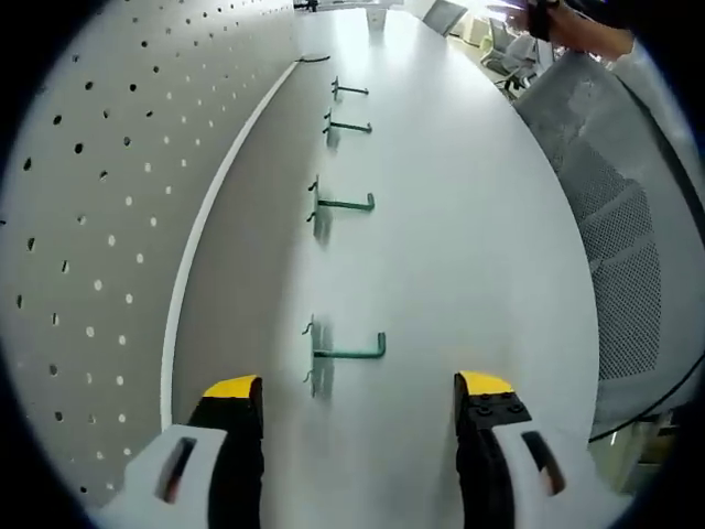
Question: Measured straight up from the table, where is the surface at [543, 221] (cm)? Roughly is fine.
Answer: 0 centimetres

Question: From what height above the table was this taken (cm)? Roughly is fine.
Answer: 14 centimetres

